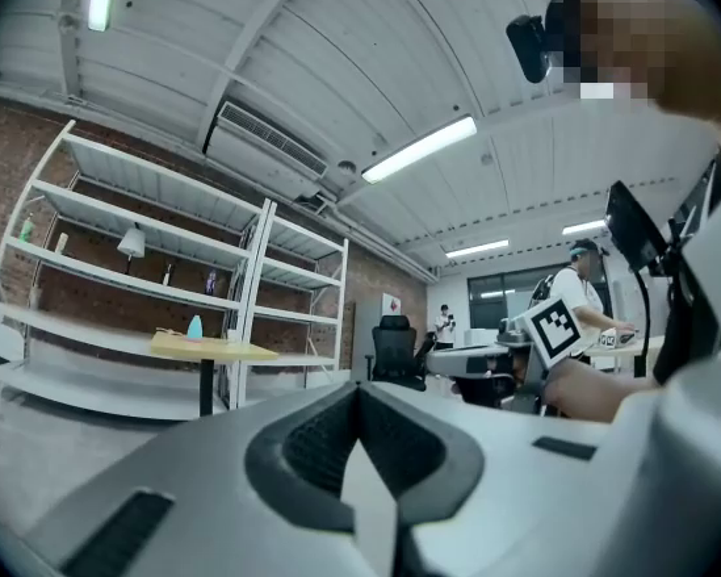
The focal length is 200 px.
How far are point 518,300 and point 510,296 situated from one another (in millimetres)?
223

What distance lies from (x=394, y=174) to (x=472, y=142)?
982 millimetres

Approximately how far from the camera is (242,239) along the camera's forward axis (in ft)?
6.426

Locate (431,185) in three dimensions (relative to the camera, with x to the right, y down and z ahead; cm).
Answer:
(99.5, -143.9, 249.9)

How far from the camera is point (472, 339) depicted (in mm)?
2591

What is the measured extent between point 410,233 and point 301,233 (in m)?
2.553

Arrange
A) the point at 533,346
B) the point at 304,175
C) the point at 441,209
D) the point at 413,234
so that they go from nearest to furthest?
the point at 533,346, the point at 304,175, the point at 441,209, the point at 413,234

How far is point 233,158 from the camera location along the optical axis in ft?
5.600

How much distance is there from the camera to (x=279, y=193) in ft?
7.625

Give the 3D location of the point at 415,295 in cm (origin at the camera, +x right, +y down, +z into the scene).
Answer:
(143.8, 17.4, 505.0)

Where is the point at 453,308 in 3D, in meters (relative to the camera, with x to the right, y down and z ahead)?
(2.538, 0.545, 5.089)

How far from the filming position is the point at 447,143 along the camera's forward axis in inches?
57.36

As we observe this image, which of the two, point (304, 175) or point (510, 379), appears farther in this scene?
point (304, 175)

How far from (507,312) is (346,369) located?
4.181m

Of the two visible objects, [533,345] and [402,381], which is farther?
[402,381]

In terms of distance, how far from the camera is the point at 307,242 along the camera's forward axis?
2152 mm

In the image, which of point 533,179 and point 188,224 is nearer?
point 188,224

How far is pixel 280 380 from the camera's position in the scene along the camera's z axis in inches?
83.93

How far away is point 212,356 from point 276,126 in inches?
88.87

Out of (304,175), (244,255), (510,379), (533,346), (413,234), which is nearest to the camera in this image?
(533,346)

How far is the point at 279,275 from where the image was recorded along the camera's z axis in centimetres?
203.5

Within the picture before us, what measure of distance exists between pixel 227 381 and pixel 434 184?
334.5cm

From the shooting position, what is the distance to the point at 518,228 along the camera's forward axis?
3159 millimetres
